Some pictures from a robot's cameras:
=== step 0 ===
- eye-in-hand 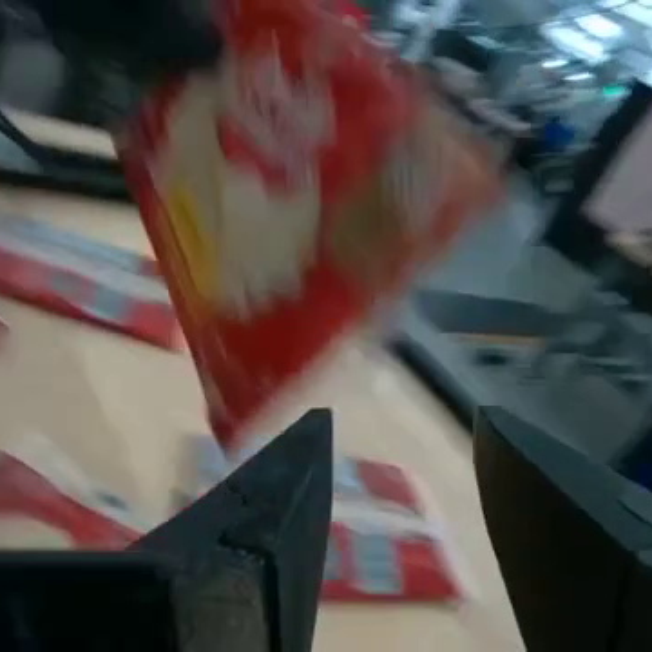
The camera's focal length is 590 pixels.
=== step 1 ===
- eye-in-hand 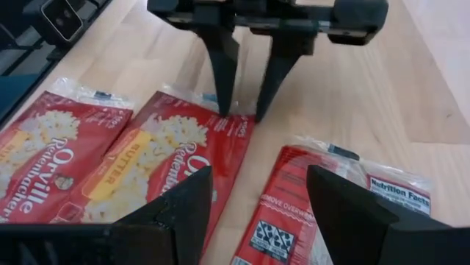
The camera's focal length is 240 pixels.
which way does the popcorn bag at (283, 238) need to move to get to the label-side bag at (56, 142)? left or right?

Left.

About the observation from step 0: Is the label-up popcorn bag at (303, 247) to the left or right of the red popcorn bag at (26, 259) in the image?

Right.

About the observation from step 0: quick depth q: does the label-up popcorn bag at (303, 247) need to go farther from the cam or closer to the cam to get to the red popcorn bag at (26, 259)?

Farther.

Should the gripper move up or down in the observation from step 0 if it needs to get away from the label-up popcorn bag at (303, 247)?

Down.

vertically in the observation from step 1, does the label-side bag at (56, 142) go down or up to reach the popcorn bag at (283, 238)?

Down.

